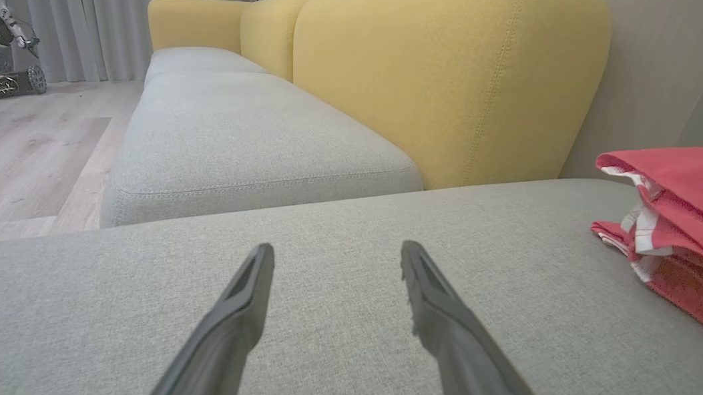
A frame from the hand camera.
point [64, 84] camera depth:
104.1 inches
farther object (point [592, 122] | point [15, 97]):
Point [15, 97]
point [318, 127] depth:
27.0 inches
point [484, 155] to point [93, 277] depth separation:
15.6 inches
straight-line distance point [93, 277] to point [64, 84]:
135.7 inches
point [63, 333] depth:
7.1 inches
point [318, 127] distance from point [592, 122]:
22.4 inches
